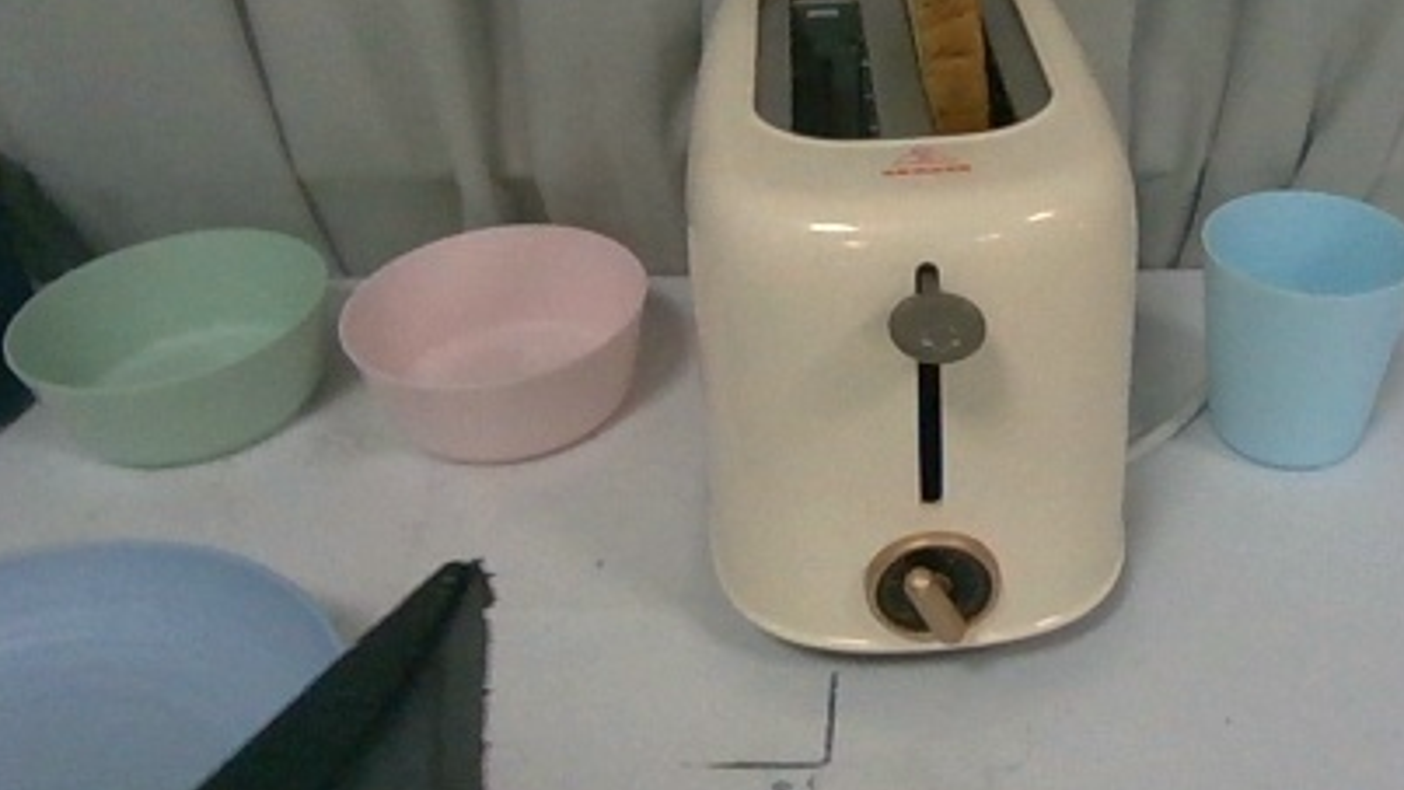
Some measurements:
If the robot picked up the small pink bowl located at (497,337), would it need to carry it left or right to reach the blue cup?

right

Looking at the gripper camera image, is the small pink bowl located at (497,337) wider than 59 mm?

yes

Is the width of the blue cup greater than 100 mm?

no

